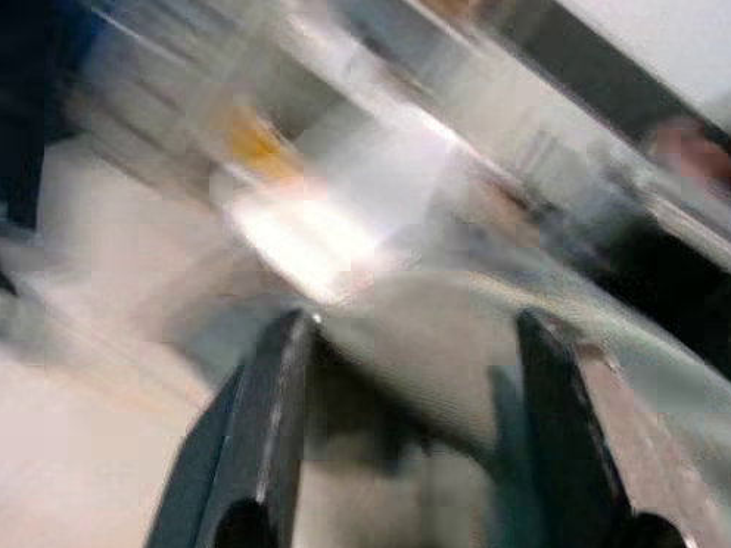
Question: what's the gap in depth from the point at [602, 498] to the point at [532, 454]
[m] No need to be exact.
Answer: 0.02 meters.

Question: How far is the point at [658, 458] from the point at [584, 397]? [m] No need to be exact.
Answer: 0.01 meters.

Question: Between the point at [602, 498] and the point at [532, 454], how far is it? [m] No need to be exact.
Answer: 0.02 meters.

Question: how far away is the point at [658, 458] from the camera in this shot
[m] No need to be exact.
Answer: 0.07 meters.

